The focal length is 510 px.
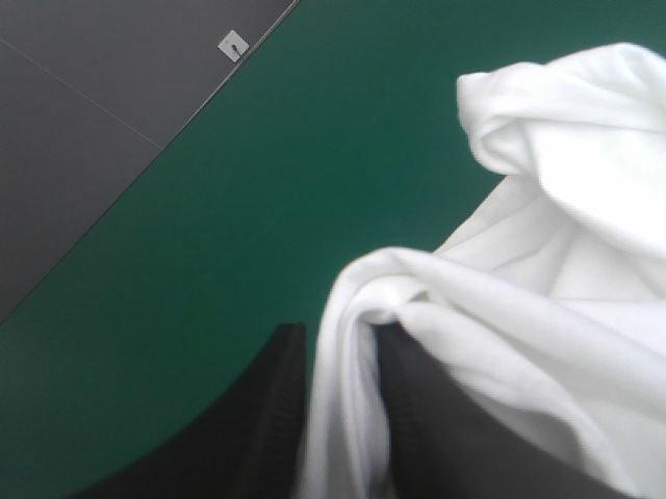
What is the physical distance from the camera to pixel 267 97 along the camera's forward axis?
434 millimetres

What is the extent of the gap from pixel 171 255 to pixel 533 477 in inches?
14.58

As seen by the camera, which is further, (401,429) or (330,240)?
(330,240)

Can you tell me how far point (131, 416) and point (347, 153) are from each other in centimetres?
22.1

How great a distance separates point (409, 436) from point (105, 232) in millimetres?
465

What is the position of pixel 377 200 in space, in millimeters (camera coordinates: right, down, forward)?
(27, -15, 300)

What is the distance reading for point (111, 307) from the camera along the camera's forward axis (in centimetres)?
41.5

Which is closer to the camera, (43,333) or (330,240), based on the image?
(330,240)

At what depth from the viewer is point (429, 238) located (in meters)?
0.265

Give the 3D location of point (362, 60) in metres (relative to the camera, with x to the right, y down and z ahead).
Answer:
(0.023, -0.121, 0.378)

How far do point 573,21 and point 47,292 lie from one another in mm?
492

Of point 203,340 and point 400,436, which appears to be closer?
point 400,436

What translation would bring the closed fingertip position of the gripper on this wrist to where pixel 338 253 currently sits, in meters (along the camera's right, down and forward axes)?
(0.003, -0.016, 0.176)

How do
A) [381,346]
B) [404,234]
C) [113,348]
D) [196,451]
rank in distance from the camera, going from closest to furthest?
[196,451]
[381,346]
[404,234]
[113,348]

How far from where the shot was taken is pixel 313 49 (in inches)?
16.83

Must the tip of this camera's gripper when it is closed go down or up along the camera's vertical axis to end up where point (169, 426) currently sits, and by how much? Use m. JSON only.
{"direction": "down", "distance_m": 0.089}

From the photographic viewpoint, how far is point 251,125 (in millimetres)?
427

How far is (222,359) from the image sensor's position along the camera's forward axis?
0.312 metres

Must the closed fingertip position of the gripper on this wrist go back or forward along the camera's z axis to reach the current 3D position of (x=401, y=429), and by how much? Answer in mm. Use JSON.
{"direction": "back", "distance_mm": 34}

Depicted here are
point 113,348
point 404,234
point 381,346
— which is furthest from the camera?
point 113,348

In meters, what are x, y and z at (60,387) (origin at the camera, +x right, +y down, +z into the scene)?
(-0.210, 0.126, 0.402)

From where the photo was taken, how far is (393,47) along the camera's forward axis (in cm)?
36.3

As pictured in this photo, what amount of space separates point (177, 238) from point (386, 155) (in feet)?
0.623

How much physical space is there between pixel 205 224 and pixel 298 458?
0.310 meters

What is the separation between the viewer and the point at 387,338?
10.8 centimetres

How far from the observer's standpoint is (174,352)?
0.342 metres

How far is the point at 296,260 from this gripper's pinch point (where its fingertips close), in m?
0.196
